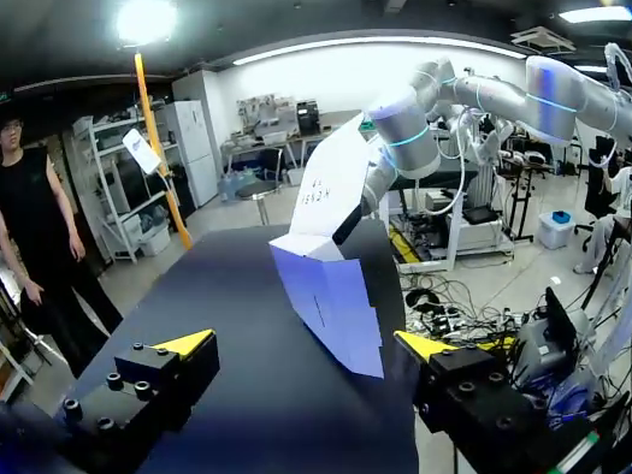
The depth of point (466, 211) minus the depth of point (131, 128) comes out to -0.90 metres.
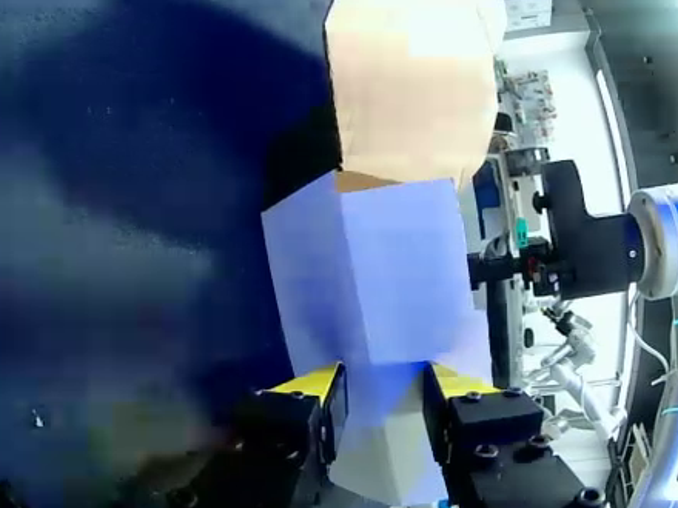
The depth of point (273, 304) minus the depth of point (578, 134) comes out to -3.46 metres.
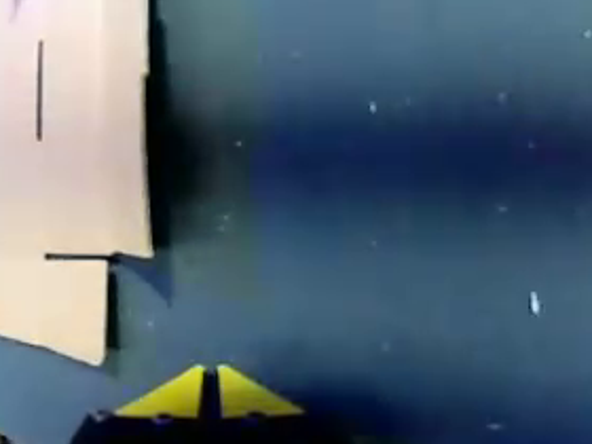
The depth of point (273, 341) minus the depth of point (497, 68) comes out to 0.03 metres.
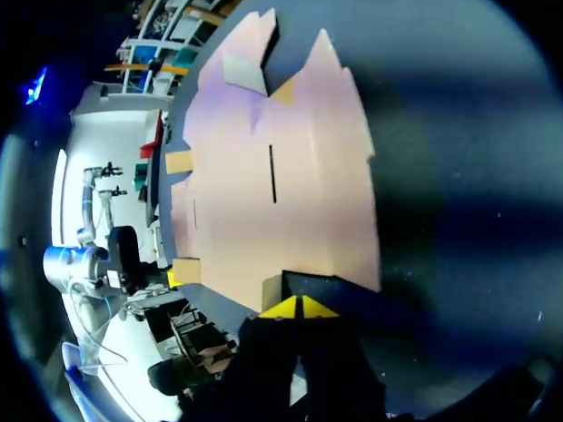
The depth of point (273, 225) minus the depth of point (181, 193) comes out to -0.17 metres.
